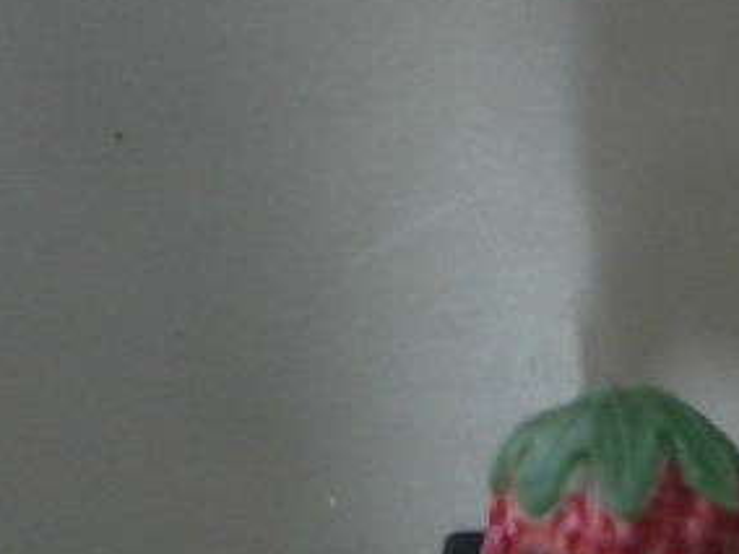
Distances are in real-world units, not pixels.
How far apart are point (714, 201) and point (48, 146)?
0.103 m

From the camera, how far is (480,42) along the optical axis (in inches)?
6.55

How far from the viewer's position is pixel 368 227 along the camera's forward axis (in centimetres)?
18.1

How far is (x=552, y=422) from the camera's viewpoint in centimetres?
13.9

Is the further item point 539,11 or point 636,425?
point 539,11

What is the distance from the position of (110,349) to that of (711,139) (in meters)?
0.102

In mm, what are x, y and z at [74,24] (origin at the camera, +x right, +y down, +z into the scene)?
(-44, -38, 187)

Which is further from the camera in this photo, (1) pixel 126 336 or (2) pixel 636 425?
(1) pixel 126 336

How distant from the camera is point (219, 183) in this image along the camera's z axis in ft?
0.613

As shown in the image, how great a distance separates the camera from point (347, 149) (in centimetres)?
17.8

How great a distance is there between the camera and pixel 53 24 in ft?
0.617

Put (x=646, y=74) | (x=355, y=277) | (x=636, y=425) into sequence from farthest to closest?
(x=355, y=277), (x=646, y=74), (x=636, y=425)

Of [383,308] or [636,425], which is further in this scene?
[383,308]

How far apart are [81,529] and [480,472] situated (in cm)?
7.2

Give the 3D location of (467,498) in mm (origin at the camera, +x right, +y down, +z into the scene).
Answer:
(15, 34, 190)

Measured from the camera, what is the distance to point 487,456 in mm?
186

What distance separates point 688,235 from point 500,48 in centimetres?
3.7

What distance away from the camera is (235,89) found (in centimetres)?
18.1

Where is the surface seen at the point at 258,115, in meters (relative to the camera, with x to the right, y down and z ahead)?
(-0.016, -0.024, 0.181)

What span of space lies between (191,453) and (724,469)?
10.0 cm

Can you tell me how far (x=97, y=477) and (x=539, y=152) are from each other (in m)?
0.096

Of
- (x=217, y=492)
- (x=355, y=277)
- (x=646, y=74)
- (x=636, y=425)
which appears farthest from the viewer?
(x=217, y=492)

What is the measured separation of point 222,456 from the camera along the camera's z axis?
20.2 centimetres
